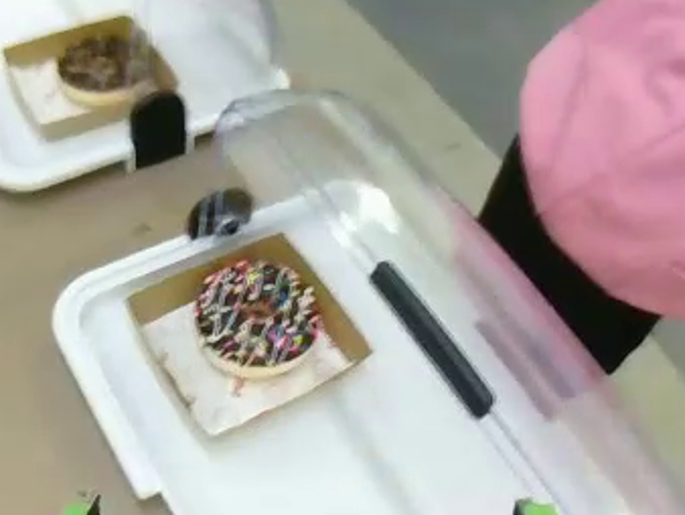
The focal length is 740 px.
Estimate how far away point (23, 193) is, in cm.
61.7
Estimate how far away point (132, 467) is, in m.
0.471
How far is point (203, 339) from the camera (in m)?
0.525
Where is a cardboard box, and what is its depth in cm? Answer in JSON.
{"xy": [159, 301], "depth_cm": 54.9}
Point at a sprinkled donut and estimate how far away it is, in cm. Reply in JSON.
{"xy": [258, 319], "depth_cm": 53.4}
